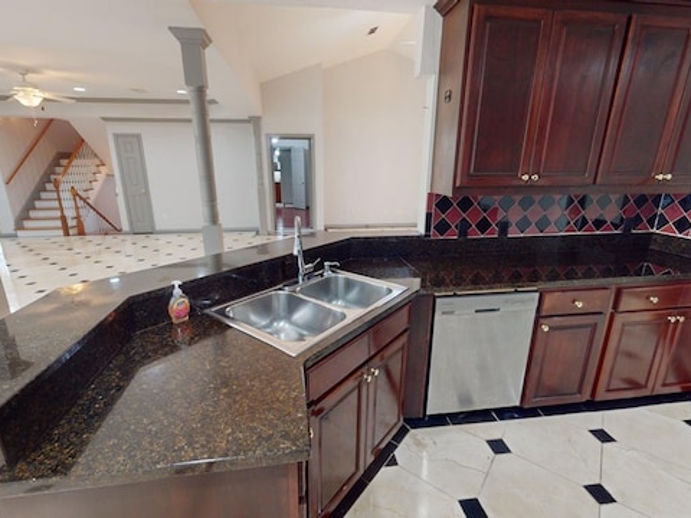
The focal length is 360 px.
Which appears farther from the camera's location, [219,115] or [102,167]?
[102,167]

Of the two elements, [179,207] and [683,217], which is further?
[179,207]

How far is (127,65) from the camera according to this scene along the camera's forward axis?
3808 mm

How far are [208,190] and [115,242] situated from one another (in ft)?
15.8

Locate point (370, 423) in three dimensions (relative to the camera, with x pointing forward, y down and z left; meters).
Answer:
(1.69, 0.77, -0.12)

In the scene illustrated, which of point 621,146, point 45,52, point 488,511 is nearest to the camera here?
point 488,511

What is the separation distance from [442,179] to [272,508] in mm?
1853

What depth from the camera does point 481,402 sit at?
2.17 meters

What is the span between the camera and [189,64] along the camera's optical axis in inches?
105

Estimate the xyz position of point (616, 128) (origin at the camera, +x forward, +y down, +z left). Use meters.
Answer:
(2.06, -0.74, -1.53)

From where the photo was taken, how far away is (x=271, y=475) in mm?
945

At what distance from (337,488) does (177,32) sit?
3.03 m

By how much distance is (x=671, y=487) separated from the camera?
69.9 inches

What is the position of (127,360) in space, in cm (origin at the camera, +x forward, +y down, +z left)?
(120, 34, 74)

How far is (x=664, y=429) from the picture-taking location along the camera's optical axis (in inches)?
84.5

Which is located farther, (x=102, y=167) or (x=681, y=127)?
(x=102, y=167)

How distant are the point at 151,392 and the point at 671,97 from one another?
2.90 meters

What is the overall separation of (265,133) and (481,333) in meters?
5.55

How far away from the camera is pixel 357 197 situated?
724 centimetres

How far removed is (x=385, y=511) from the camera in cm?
164

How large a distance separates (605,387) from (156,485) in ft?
8.22

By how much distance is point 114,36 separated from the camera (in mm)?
2802

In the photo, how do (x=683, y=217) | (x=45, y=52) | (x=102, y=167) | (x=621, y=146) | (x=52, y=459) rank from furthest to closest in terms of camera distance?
(x=102, y=167), (x=45, y=52), (x=683, y=217), (x=621, y=146), (x=52, y=459)
